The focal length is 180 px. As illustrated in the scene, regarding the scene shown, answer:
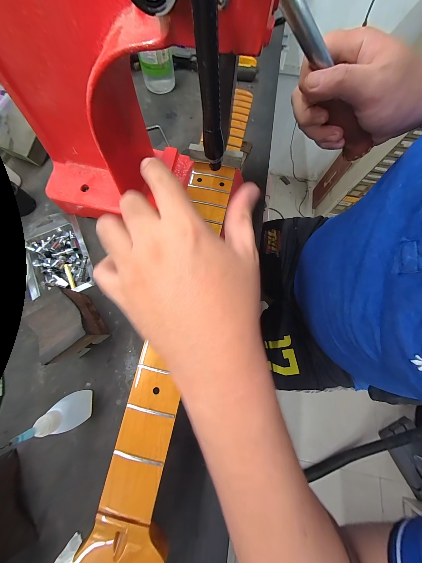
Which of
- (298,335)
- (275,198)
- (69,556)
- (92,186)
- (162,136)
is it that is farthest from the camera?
(275,198)

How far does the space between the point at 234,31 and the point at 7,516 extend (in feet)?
1.451

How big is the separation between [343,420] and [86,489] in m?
1.225

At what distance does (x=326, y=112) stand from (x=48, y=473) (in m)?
0.525

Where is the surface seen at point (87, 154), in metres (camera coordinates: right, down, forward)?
(-0.173, -0.177, 0.255)

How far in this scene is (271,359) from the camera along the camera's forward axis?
417mm

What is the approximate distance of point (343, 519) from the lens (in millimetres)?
703

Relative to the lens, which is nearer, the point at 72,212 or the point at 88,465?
the point at 88,465

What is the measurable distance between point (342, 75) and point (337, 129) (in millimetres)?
57

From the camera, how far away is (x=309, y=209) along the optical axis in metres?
1.270

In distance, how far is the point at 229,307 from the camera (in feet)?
0.375

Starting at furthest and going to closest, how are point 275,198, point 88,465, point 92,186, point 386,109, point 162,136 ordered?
1. point 275,198
2. point 162,136
3. point 92,186
4. point 88,465
5. point 386,109

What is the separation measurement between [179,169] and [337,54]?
21.1cm

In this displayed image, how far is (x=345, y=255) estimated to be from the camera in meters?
0.276

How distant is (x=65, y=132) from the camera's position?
0.225 meters

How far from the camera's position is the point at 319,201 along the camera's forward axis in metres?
1.157

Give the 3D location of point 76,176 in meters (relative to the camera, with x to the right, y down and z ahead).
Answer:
(-0.199, -0.155, 0.271)

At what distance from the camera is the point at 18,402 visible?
0.225 metres

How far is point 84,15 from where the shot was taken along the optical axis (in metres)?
0.134

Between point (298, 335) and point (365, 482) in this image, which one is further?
point (365, 482)

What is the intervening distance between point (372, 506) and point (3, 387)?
1349 millimetres

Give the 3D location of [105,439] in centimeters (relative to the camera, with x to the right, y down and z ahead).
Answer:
(-12.4, 18.6, 21.4)

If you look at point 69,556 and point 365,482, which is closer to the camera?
point 69,556
